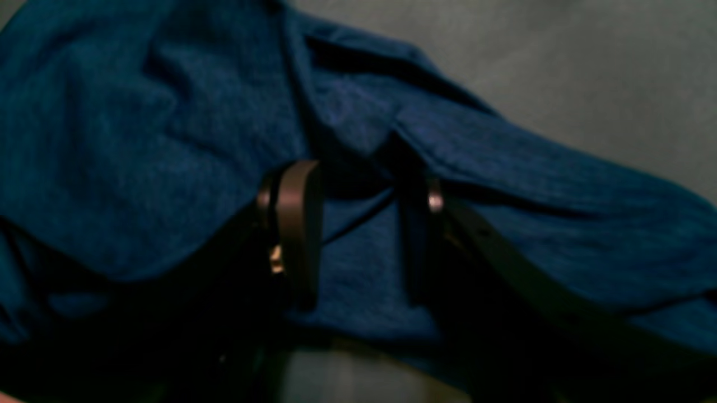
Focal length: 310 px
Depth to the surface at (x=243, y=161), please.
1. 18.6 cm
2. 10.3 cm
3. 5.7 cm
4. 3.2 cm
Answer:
2.
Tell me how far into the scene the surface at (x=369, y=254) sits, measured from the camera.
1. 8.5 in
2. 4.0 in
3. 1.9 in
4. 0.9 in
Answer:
2.
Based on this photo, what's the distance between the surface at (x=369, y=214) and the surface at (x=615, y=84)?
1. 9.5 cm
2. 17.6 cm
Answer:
1.
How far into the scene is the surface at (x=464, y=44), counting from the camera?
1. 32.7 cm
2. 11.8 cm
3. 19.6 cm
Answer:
2.
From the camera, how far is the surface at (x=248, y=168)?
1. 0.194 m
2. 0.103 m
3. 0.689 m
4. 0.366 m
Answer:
2.
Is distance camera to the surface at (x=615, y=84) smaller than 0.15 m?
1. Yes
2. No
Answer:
1.
